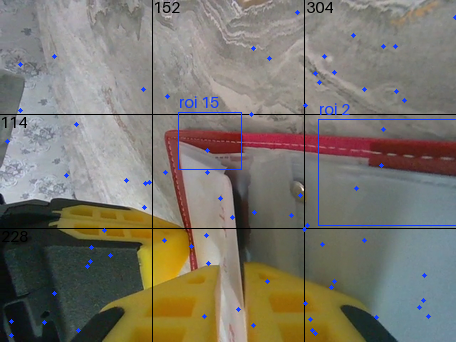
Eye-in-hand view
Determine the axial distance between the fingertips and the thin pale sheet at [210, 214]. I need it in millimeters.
~22 mm.
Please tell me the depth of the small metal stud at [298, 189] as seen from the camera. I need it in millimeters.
~80 mm.
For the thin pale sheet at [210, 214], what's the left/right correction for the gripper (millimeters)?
8 mm to the left.
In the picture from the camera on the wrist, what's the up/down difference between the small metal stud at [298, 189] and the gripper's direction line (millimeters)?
33 mm up.
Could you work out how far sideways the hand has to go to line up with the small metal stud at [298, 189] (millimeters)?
19 mm to the right.
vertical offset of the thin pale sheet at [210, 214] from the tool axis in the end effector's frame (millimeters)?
10 mm up.
